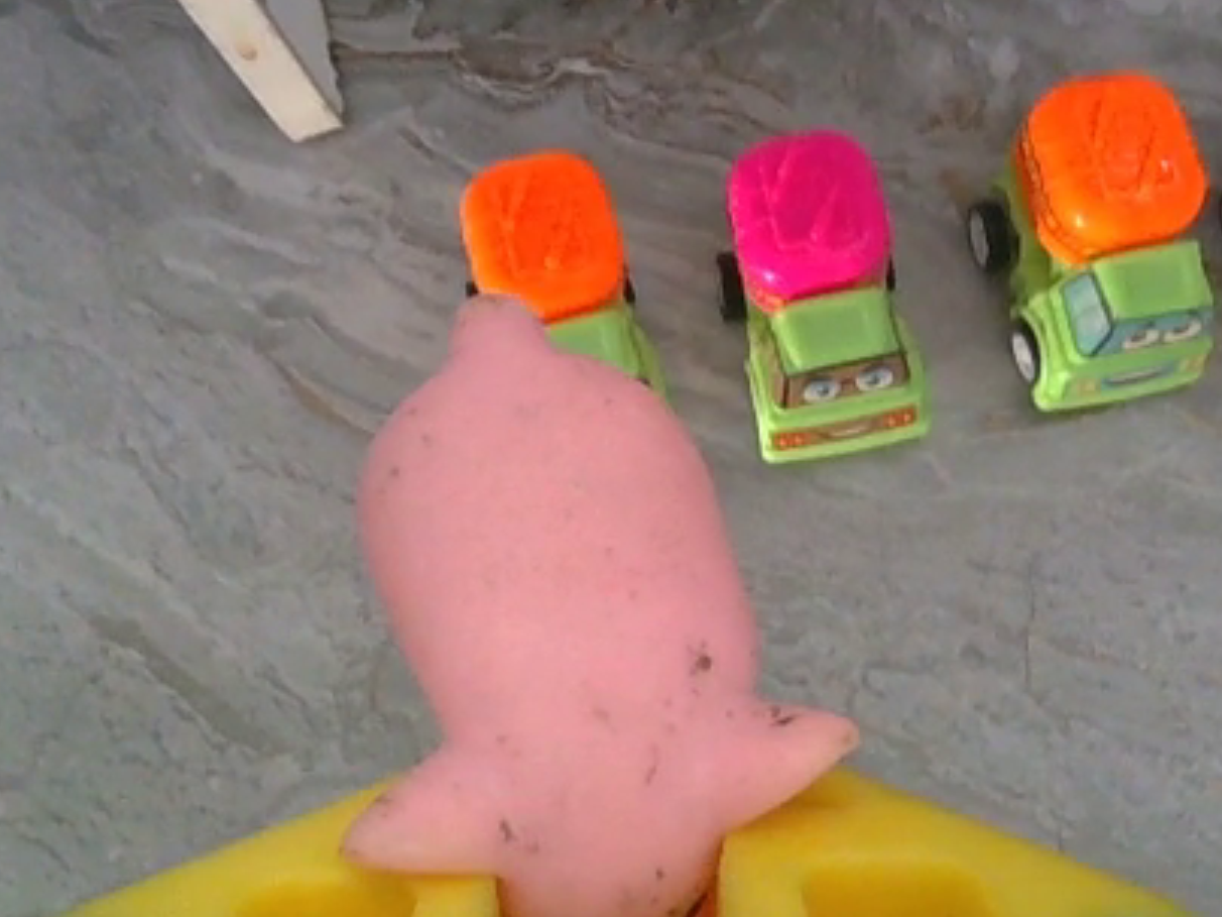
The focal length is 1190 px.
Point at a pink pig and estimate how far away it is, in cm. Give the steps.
Location: (548, 552)
Edge pixels: (421, 873), (704, 461)
Size in pixels = sqrt((704 - 421)^2 + (873 - 461)^2) = 500 px
Actual size: about 3.3 cm
Distance from the camera = focal length * actual size / size in pixels = 1190 * 3.3 / 500 = 7.9 cm
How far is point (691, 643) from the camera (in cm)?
7.7
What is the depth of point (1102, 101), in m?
0.19
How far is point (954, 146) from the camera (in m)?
0.23
